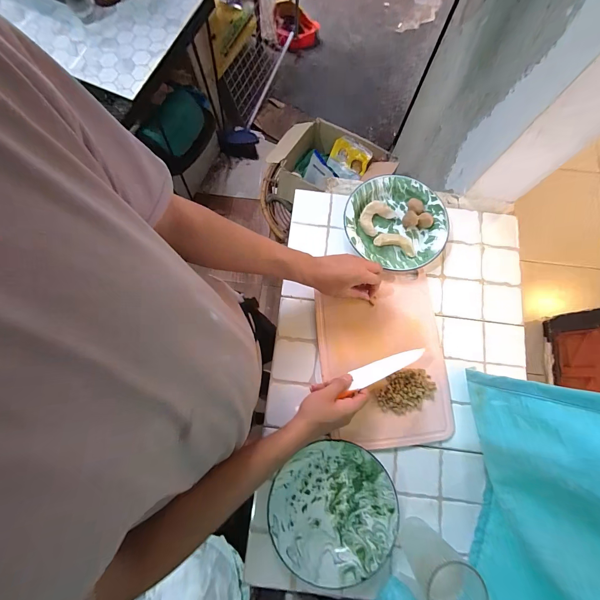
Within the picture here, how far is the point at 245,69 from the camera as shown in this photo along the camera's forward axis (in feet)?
5.154

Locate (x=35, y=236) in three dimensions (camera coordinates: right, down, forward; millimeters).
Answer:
(-142, -34, 158)

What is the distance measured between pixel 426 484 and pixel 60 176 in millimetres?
652

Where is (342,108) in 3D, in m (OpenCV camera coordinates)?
(0.271, -1.211, 1.852)

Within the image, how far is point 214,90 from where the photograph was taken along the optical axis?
151.6 cm

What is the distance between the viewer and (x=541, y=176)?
57.4cm

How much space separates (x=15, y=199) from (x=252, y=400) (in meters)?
0.325

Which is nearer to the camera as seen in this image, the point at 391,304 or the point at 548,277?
the point at 391,304

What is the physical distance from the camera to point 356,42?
74.50 inches

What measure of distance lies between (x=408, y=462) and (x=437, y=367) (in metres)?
0.184

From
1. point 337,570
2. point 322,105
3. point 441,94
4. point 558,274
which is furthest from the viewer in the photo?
point 322,105

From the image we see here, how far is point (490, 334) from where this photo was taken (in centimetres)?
59.0

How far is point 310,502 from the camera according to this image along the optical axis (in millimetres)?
514

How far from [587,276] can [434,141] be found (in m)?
1.455

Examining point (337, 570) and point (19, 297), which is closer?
point (19, 297)

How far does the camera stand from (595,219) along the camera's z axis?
167.6 centimetres

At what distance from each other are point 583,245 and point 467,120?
161.3cm

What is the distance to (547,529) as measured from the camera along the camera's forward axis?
0.338m

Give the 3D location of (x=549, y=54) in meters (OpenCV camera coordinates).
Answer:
(0.386, -0.380, 0.454)

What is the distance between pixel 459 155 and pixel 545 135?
23.4cm

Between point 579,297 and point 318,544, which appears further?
point 579,297

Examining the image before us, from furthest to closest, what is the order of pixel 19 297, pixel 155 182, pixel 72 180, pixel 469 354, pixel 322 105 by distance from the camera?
pixel 322 105
pixel 469 354
pixel 155 182
pixel 72 180
pixel 19 297

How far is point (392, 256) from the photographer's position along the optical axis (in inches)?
24.29
